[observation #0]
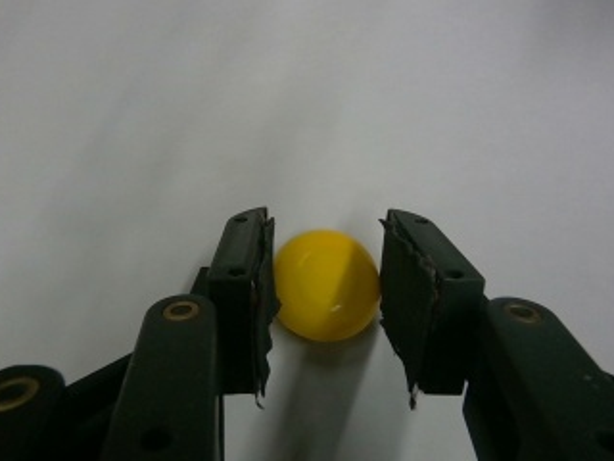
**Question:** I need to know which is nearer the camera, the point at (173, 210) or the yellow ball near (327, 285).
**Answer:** The yellow ball near (327, 285)

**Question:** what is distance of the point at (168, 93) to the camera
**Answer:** 13.7 centimetres

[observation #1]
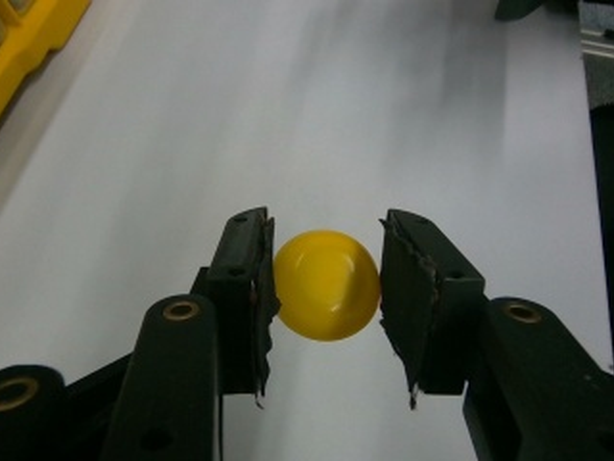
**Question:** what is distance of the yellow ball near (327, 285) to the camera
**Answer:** 9.0 centimetres

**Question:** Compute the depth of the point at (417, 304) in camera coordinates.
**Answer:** 7.8 centimetres

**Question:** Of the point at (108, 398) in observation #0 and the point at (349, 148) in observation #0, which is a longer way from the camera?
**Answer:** The point at (349, 148) in observation #0

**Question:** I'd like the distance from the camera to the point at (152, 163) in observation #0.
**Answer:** 12.7 centimetres

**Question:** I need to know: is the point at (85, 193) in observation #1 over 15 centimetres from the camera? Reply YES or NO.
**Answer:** YES

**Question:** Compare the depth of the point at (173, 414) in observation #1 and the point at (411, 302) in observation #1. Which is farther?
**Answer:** The point at (411, 302) in observation #1

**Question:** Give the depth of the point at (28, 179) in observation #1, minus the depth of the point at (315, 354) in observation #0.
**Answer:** 11.7 centimetres

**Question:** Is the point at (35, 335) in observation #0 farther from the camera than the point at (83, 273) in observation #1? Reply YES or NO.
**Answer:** NO

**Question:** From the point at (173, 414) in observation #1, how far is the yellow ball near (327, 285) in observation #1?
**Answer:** 4.8 centimetres

